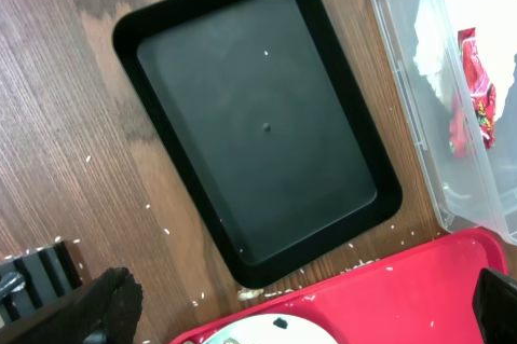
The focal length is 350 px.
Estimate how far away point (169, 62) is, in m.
0.333
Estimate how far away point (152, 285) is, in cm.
34.2
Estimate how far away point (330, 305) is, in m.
0.384
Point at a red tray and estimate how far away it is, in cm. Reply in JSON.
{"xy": [391, 307], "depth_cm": 40.0}
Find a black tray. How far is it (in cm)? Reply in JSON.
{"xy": [231, 54], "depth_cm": 34.5}
